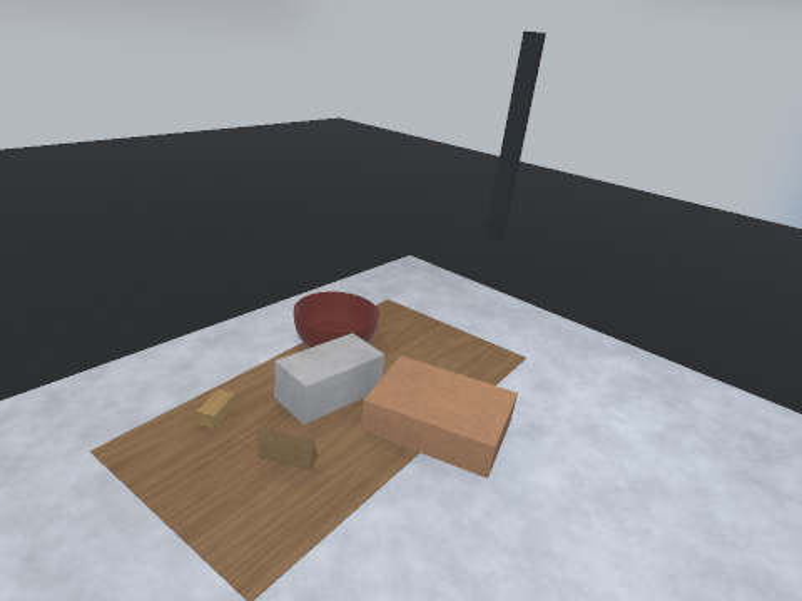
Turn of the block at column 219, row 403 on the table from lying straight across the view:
76 deg
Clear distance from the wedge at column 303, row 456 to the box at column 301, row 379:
2.0 inches
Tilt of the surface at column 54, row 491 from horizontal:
0 deg
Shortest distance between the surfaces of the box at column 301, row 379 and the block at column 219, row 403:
2.4 inches
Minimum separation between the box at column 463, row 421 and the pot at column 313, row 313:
3.3 inches
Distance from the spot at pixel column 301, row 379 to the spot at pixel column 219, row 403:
4.8 inches
